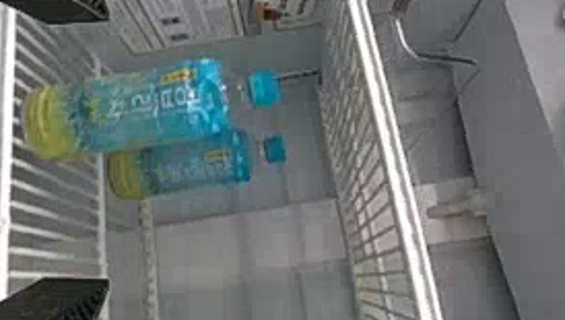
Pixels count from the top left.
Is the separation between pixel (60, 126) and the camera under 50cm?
yes
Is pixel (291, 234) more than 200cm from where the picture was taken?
no
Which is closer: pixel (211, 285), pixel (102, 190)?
pixel (102, 190)
